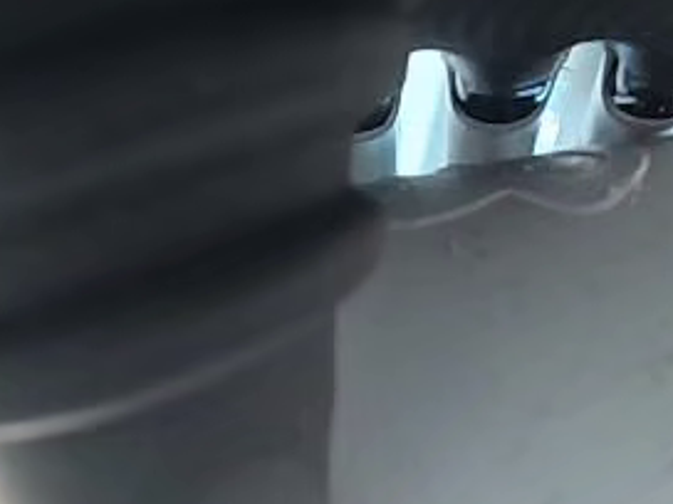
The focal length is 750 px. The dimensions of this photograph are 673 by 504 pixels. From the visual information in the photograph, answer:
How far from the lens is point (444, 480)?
0.080 meters

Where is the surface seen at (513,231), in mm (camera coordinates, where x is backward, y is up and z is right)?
(-94, 2, 22)

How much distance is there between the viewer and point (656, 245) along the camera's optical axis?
0.091 metres

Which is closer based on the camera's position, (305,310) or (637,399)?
(305,310)

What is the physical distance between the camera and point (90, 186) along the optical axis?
0.048 metres

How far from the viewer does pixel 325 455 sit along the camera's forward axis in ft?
0.219

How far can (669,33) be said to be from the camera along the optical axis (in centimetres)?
8.3

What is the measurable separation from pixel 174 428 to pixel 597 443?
50 mm

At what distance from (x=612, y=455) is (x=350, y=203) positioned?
4.5 centimetres

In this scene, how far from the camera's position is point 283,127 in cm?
5.2

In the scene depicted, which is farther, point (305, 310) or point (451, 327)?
point (451, 327)

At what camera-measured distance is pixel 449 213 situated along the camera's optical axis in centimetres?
9.6

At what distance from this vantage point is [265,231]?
0.054 meters

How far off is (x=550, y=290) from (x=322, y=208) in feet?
0.140

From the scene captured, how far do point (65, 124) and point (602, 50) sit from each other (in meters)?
0.068

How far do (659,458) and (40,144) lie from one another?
0.069 meters

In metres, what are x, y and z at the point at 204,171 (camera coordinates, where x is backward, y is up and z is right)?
(-0.051, 0.005, -0.009)

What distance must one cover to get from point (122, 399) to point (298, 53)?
2.6cm

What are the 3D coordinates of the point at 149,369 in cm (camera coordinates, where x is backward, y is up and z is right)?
(-5.0, -0.8, -1.3)

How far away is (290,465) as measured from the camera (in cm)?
6.1

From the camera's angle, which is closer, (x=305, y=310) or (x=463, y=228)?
(x=305, y=310)
